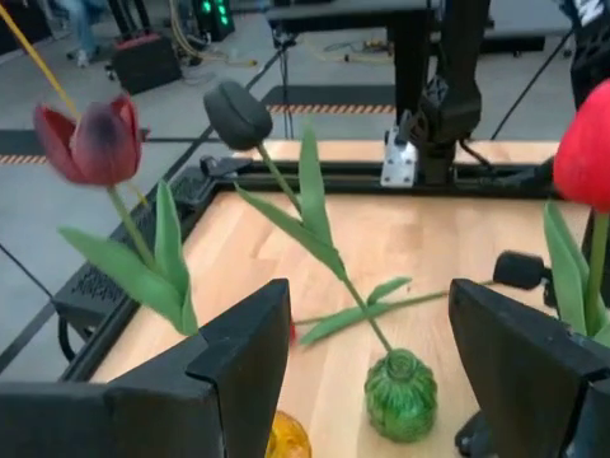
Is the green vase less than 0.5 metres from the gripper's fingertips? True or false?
True.
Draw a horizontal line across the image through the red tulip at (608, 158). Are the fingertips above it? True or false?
False.
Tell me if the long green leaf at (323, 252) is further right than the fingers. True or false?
False.
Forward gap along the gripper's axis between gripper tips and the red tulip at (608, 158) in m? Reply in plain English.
Approximately 0.043 metres.
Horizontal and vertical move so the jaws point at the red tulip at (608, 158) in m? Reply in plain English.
Move 0.083 metres to the right and 0.032 metres up.
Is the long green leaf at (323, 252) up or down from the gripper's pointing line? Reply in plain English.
In the tool frame, the vertical direction toward the long green leaf at (323, 252) is down.
